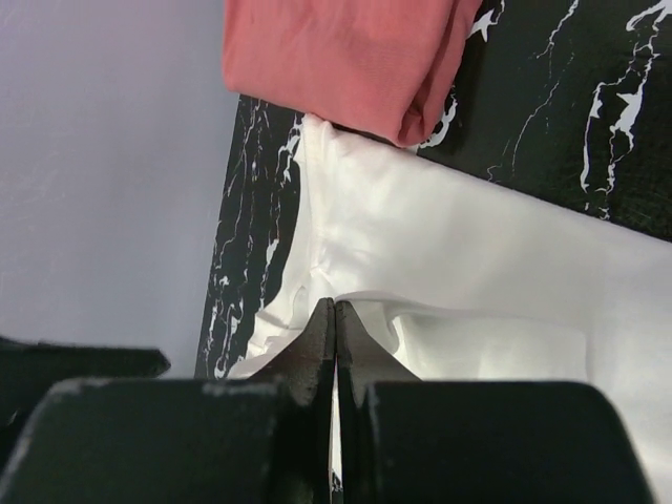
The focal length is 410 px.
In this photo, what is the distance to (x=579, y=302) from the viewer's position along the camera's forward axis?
174 mm

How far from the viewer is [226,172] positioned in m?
0.429

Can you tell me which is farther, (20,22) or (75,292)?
(75,292)

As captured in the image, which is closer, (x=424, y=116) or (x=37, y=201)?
(x=424, y=116)

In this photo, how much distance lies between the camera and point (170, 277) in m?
0.503

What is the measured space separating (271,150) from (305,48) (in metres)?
0.109

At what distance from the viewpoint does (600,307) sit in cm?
16.8

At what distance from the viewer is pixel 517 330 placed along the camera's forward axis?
19.4 cm

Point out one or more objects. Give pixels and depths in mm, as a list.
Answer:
- folded salmon-pink t-shirt (347,53): 240 mm
- cream-white t-shirt (504,273): 198 mm

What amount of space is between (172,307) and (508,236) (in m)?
0.436

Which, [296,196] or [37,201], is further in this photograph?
[37,201]

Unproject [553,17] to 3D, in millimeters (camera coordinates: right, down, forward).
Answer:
(95, -106, 181)

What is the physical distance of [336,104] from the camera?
0.251m

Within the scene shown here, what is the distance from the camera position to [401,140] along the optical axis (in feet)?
0.727

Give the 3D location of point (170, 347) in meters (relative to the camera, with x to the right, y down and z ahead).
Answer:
(-0.219, 0.117, 0.528)

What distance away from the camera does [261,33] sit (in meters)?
0.316

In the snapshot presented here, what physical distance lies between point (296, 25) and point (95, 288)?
361mm

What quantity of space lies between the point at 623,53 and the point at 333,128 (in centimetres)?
16.8
